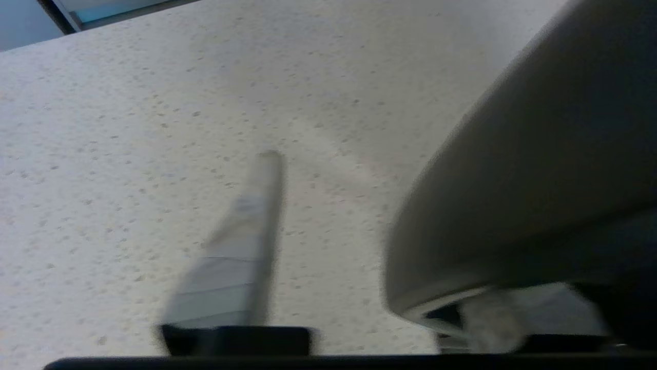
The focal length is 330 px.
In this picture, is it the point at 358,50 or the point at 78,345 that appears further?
the point at 358,50

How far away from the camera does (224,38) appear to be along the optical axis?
24.6cm

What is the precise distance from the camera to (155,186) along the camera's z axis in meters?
0.19

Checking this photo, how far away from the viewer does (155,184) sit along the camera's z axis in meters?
0.19

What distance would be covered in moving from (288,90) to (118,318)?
0.549 feet

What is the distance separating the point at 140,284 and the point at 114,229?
0.119 feet

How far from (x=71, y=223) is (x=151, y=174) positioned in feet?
0.16

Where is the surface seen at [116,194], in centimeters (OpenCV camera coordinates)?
(-12.4, 0.5, 19.0)

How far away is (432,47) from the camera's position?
0.25m

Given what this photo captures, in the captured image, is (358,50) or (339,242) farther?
(358,50)

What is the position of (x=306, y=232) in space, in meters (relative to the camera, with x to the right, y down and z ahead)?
(-0.014, 0.026, 0.188)

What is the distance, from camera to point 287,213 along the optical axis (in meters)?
0.19

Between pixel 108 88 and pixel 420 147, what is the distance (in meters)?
0.21

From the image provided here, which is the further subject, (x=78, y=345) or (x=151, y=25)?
(x=151, y=25)

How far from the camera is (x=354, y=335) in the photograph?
0.17 meters

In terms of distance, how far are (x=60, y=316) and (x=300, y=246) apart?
12.3cm

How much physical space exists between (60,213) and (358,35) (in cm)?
22.9

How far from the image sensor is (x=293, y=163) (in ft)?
0.67

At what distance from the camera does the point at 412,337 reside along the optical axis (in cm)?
17.0

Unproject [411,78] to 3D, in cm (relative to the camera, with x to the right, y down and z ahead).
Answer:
(5.9, -7.8, 23.9)

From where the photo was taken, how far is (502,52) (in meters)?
0.26
